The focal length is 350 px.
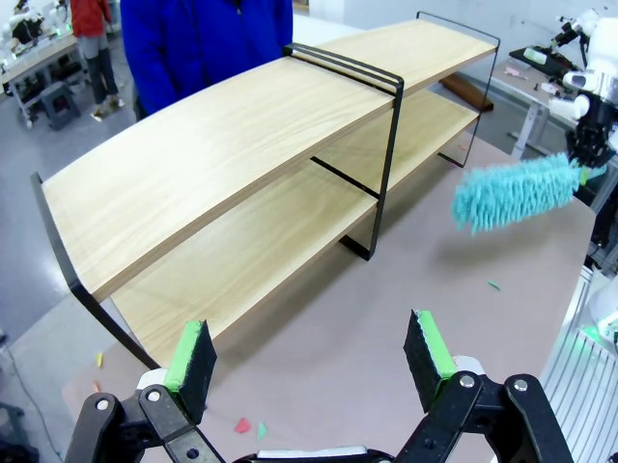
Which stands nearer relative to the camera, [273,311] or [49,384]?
[273,311]

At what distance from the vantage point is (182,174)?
313 millimetres

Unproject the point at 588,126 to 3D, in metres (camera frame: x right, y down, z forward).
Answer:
(0.550, -0.216, 0.506)

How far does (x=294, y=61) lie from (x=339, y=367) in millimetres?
478

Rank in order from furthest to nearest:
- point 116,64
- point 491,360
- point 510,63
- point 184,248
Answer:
point 116,64, point 510,63, point 491,360, point 184,248

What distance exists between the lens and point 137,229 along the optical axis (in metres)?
0.270

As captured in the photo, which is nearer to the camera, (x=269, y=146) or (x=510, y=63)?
(x=269, y=146)

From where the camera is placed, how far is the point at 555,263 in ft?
2.117

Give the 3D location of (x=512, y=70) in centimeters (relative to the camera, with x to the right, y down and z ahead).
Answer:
(110.6, -90.1, 152.8)

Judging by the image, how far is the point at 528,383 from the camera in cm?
8.6

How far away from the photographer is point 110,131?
262.9cm

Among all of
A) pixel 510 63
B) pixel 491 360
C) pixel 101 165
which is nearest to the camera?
pixel 101 165

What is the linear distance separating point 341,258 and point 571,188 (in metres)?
0.483

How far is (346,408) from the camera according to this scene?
486mm

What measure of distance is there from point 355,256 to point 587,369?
0.655 metres

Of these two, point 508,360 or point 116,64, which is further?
point 116,64

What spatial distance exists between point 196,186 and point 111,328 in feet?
0.479

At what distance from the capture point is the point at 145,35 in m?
0.599

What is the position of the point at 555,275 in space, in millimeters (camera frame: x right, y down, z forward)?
(538, 85, 627)

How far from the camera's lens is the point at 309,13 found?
3.060 meters

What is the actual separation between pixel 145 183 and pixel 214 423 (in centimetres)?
37.3

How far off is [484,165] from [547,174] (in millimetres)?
335

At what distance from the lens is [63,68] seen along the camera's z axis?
3.022m
